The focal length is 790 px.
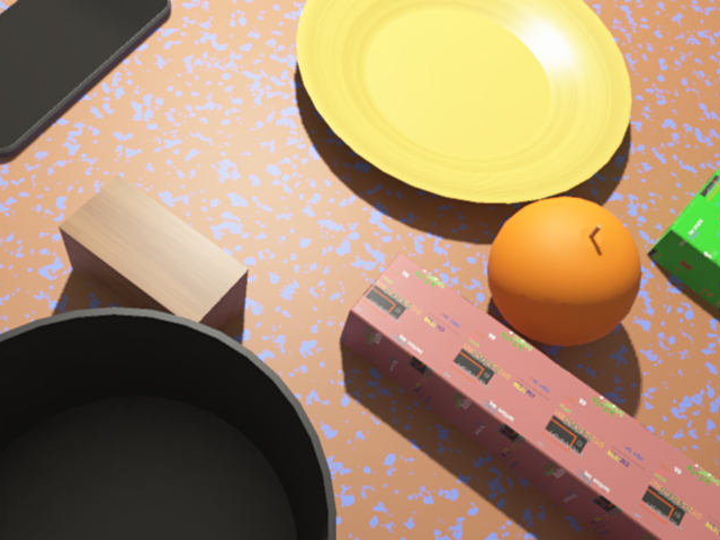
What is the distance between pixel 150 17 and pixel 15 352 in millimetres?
275

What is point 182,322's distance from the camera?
0.321 meters

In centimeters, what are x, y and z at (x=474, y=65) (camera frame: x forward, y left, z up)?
(54.2, -7.8, 14.0)

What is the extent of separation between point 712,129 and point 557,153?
132 mm

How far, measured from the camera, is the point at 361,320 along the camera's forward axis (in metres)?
0.399

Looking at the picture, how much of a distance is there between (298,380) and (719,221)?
0.269 metres

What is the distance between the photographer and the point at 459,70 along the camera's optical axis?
538 millimetres

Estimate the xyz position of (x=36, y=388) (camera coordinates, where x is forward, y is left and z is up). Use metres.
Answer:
(0.353, 0.144, -0.053)

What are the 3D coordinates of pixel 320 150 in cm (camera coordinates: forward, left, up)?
(49.2, 2.5, 7.4)

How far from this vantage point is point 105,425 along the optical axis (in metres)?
0.387

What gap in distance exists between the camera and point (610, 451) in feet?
1.266

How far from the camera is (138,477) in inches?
14.87

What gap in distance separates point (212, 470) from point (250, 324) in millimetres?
82

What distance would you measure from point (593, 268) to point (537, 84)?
195 millimetres

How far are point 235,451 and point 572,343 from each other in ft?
0.600

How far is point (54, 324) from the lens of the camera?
31.4 centimetres

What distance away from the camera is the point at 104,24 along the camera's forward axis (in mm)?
502

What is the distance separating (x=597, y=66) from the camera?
1.780 ft
